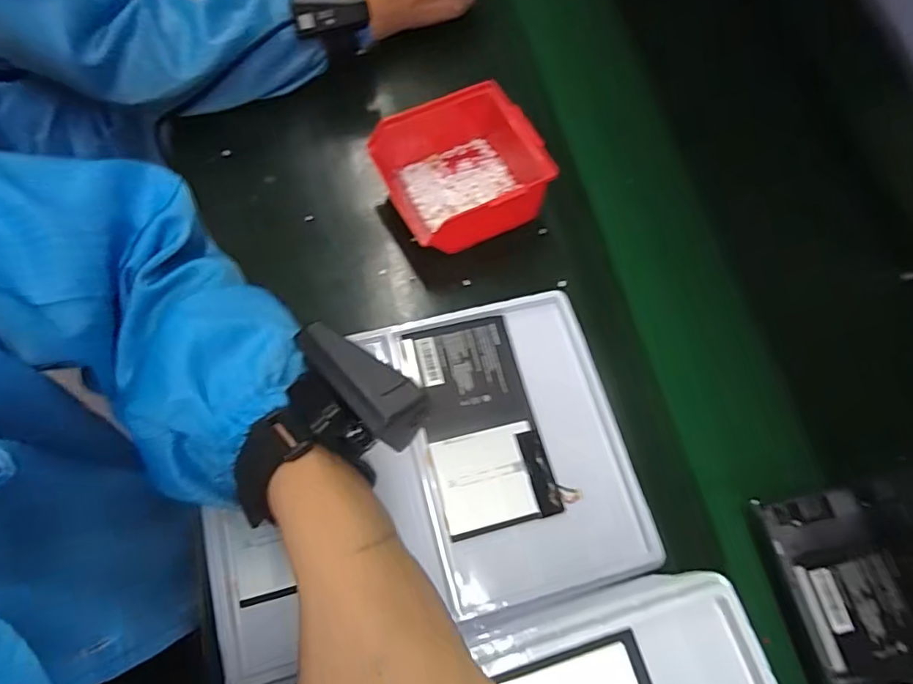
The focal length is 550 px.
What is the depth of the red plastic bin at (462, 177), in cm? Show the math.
Edges: (389, 201), (538, 132)
Actual span ≈ 15.2 cm
Apparent span = √((538 − 389)² + (201 − 132)²) = 164 px
Depth = focal length × actual span ÷ apparent span = 550 × 15.2 ÷ 164 = 51.0 cm
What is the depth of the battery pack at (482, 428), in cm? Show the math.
Edges: (455, 322), (507, 526)
Actual span ≈ 17.3 cm
Apparent span = √((507 − 455)² + (526 − 322)²) = 211 px
Depth = focal length × actual span ÷ apparent span = 550 × 17.3 ÷ 211 = 45.1 cm
